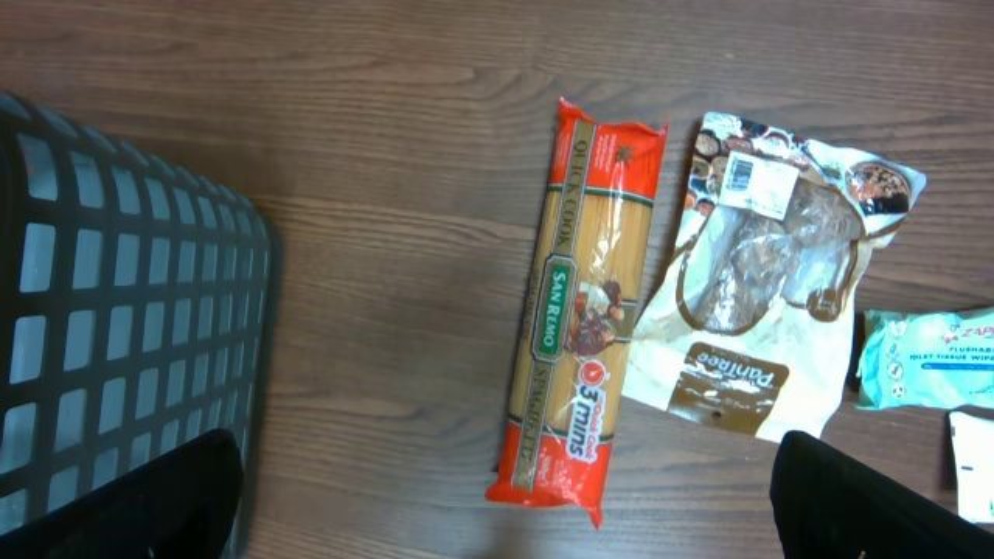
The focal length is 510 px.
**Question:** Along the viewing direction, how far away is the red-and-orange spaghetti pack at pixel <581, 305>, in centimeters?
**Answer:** Depth: 36.8 cm.

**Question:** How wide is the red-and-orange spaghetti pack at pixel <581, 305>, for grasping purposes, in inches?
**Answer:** My estimate is 3.2 in.

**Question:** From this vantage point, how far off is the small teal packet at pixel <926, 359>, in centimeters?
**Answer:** Roughly 35.5 cm from the viewpoint.

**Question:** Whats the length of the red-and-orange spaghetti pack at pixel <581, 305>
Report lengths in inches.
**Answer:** My estimate is 11.2 in.

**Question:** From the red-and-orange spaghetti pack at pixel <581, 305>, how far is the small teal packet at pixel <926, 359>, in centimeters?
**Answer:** About 24.7 cm.

